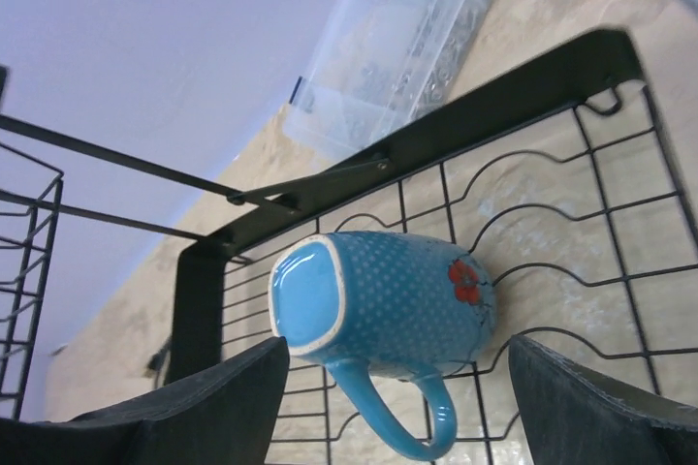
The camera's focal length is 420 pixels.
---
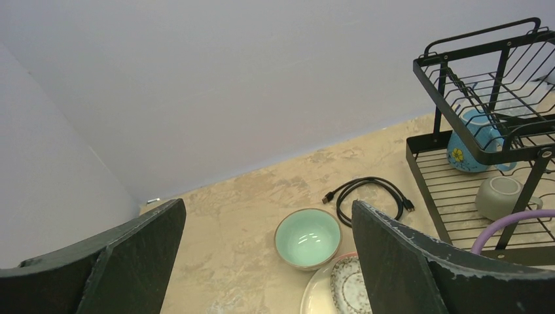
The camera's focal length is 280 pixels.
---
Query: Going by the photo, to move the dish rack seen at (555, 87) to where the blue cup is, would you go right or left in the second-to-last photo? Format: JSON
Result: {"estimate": "left"}
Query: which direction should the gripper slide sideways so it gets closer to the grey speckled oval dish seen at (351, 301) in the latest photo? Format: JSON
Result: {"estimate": "right"}
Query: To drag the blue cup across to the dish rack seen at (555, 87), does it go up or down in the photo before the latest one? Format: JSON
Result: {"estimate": "up"}
